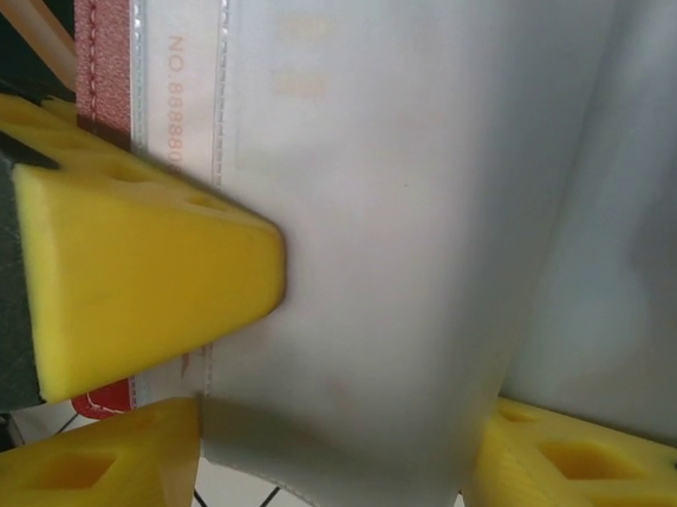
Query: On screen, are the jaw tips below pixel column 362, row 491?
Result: no
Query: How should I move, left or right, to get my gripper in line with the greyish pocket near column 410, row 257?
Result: right
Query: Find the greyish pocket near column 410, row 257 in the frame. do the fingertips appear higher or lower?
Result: lower
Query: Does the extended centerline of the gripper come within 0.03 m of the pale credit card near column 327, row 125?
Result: no
